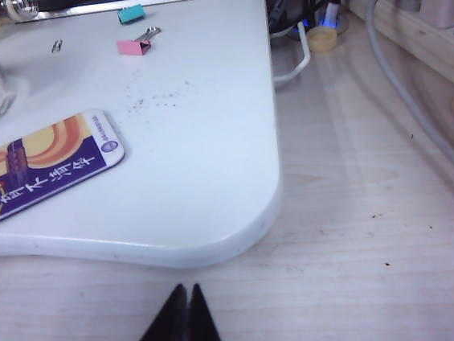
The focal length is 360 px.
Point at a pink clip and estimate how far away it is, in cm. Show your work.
Pixel: (133, 47)
Opposite edges: (118, 47), (149, 47)
Span in the image = 149 - 118 = 31 px
Actual span ≈ 2.8 cm
Distance from the camera = focal length * actual span / span in the image = 360 * 2.8 / 31 = 32.5 cm
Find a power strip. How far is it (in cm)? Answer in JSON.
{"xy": [440, 47], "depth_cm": 31.3}
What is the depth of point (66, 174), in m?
0.215
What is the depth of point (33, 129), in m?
0.265
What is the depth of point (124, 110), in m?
0.263
